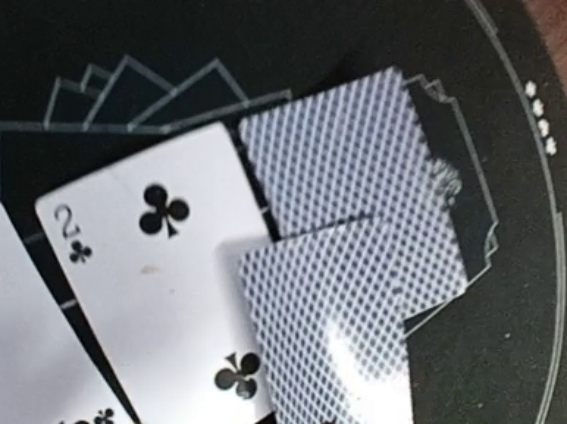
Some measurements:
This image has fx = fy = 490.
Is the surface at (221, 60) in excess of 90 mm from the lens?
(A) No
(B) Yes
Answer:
B
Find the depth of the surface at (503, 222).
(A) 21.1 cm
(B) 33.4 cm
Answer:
A
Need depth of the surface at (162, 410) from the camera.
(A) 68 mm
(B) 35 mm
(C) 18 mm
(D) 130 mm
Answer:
D
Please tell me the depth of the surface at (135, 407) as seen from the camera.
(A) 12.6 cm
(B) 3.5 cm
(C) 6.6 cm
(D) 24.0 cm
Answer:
A
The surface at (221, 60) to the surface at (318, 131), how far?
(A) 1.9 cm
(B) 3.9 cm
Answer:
B
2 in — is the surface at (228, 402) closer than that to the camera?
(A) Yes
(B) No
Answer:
B
